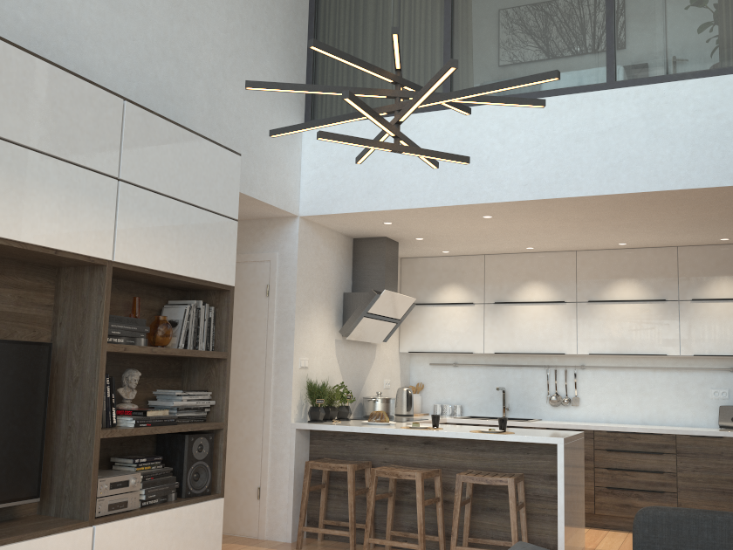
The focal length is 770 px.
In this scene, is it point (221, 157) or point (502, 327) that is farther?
point (502, 327)

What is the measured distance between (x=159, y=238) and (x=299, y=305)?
82.4 inches

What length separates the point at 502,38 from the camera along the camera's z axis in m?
5.46

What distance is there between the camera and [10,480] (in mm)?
3265

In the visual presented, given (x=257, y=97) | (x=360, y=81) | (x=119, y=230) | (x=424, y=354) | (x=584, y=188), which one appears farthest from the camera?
(x=424, y=354)

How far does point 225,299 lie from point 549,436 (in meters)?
2.22

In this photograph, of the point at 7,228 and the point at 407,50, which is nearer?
the point at 7,228

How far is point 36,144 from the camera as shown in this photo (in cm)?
320

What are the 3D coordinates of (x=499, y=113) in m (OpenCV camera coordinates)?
(0.92, -1.11, 5.34)

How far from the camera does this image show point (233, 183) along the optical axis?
4501mm

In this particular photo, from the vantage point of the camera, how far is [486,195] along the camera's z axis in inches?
209

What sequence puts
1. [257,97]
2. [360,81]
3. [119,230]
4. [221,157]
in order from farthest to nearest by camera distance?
[360,81]
[257,97]
[221,157]
[119,230]

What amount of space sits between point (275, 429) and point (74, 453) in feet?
7.71

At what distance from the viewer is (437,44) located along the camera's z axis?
566cm

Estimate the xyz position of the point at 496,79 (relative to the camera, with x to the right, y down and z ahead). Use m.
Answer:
(0.91, -1.38, 5.44)

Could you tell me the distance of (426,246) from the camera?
7.08m

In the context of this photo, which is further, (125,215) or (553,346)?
(553,346)

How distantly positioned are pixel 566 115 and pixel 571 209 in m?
0.66

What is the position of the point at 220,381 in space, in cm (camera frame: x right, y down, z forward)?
(-84, 61, 442)

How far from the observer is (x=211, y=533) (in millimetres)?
4208

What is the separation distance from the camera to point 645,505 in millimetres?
6298

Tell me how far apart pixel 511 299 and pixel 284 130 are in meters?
4.59

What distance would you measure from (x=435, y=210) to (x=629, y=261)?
7.42ft
